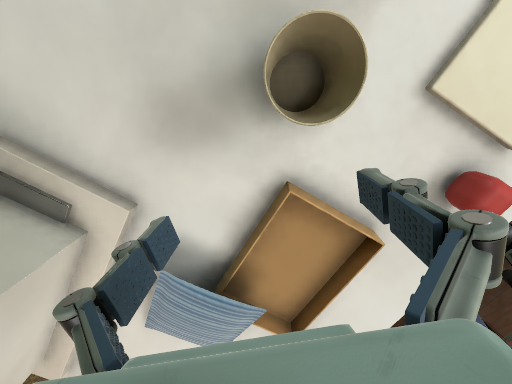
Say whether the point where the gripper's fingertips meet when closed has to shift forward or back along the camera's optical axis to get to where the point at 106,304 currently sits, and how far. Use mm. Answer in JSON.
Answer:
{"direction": "back", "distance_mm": 61}

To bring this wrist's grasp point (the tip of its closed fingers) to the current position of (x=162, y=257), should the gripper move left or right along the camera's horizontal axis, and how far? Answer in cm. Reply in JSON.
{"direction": "left", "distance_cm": 6.7}

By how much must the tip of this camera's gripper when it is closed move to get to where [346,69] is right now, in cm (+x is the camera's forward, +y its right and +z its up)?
(3.0, 7.4, 11.9)

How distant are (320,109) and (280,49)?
6.7cm

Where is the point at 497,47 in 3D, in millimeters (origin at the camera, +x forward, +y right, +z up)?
(241, 252, 151)

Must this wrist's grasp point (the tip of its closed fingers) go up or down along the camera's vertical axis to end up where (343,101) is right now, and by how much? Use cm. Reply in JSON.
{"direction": "up", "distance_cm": 8.8}

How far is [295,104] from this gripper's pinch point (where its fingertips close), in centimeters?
16.0

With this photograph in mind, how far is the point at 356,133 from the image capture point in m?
0.290

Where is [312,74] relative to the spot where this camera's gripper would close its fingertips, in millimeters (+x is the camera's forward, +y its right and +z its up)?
(90, 59, 145)

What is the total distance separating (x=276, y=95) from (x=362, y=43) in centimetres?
11.9

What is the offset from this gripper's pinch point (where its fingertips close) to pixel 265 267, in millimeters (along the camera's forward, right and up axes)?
(195, 11, -107)

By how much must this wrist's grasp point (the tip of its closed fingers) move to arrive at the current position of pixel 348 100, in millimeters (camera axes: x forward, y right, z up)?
(14, 69, 86)

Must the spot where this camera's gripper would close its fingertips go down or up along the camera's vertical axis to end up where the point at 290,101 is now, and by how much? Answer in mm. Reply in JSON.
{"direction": "up", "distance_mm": 119}

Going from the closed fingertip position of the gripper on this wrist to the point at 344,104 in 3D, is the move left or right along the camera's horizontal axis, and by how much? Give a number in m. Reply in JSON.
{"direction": "right", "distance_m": 0.067}

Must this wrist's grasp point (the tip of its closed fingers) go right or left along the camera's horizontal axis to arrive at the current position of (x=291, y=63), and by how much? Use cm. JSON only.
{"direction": "right", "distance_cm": 3.5}

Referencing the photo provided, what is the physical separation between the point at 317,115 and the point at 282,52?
0.251 ft

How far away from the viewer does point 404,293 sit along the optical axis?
1.243 ft

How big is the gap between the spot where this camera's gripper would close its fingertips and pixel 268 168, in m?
0.148

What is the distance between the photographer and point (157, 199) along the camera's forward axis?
1.091 feet

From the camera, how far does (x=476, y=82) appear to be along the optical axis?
253 millimetres
